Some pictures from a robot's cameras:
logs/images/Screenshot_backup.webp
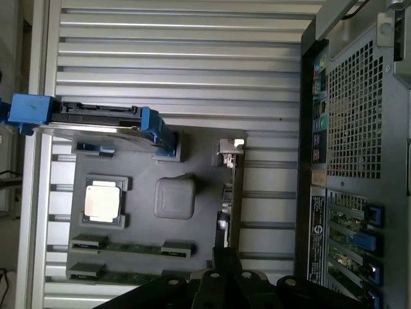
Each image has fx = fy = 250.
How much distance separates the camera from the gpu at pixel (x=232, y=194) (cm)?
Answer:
24.8
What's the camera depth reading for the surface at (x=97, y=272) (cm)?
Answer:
29.8
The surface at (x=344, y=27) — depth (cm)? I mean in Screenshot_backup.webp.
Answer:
24.7
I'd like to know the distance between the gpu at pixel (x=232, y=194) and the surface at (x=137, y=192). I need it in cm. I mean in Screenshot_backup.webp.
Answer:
13.4
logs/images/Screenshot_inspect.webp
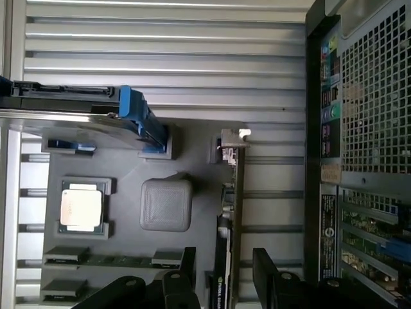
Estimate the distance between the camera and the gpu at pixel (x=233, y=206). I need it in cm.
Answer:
20.5
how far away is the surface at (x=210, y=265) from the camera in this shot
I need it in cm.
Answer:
27.8
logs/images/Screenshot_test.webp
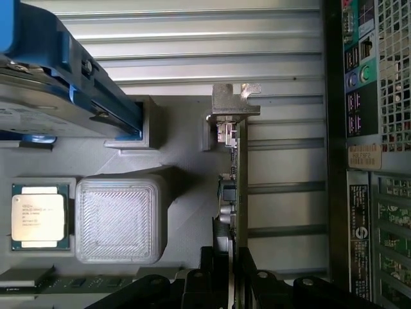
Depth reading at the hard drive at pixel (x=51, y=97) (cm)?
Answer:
9.3
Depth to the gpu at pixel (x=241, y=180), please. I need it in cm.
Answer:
13.3
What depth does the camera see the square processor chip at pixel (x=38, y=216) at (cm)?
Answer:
20.0
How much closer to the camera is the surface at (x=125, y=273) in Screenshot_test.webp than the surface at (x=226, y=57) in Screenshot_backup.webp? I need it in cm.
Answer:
12.1
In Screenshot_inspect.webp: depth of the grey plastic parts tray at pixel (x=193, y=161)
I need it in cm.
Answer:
28.2
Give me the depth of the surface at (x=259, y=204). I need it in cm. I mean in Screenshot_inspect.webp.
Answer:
28.9
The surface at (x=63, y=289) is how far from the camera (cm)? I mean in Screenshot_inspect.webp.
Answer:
25.3
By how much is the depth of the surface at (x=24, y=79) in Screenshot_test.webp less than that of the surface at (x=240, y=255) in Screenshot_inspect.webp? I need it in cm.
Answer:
20.6
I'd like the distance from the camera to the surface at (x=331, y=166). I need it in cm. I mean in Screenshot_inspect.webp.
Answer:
25.0
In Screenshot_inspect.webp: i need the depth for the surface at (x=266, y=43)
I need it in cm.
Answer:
29.6
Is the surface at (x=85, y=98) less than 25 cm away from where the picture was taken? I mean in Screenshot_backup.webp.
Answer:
no
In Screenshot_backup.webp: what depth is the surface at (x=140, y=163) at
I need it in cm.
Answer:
32.2
